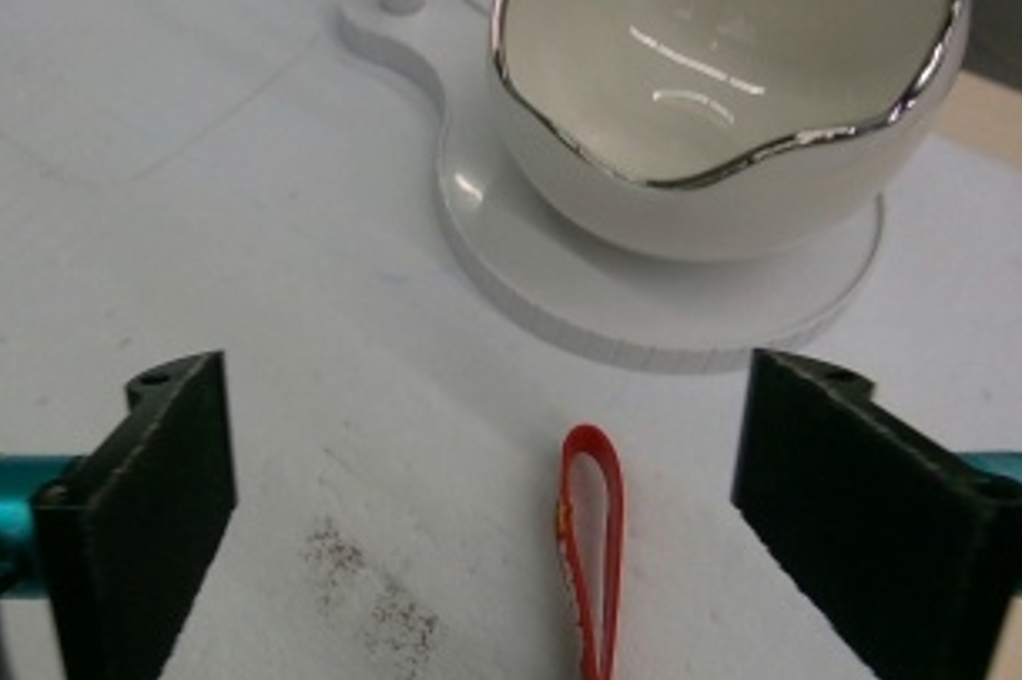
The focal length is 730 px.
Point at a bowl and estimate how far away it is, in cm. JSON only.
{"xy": [718, 92], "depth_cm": 27.2}
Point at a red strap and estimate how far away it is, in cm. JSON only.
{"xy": [588, 443], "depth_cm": 22.1}
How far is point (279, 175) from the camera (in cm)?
29.3
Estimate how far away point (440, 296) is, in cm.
26.2
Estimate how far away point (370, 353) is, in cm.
25.1
